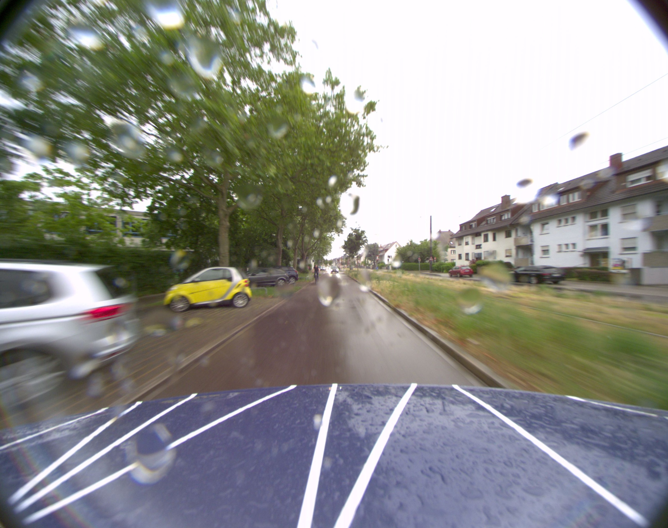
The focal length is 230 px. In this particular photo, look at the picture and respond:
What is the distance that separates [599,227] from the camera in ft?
73.3

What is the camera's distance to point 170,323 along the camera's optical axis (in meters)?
6.76

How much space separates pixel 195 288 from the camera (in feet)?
25.8

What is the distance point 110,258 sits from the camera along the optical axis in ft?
31.3

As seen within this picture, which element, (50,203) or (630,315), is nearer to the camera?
(630,315)

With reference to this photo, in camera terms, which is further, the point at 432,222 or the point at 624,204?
the point at 432,222

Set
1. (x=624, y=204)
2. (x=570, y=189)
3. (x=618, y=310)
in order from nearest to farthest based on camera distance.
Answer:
(x=618, y=310), (x=624, y=204), (x=570, y=189)

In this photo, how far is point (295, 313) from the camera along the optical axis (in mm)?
8428

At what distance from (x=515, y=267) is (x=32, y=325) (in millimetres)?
40306

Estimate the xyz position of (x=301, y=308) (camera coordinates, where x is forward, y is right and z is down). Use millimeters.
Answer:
(9064, -1315, 1636)

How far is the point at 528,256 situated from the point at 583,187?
1020cm

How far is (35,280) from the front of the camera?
273 centimetres

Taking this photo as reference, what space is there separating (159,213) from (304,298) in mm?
12024

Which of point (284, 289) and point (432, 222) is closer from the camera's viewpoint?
point (284, 289)

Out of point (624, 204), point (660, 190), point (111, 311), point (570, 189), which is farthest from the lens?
point (570, 189)

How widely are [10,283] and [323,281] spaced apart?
21724mm

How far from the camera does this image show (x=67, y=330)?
273 cm

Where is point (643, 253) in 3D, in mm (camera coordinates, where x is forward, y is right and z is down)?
(18952, 24872, -1104)

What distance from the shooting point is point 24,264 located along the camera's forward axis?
6.88m

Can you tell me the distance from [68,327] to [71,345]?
213mm

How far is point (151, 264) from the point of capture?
1156cm

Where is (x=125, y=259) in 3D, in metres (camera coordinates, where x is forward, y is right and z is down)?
(10.48, -9.40, -0.32)

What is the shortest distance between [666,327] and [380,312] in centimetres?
751
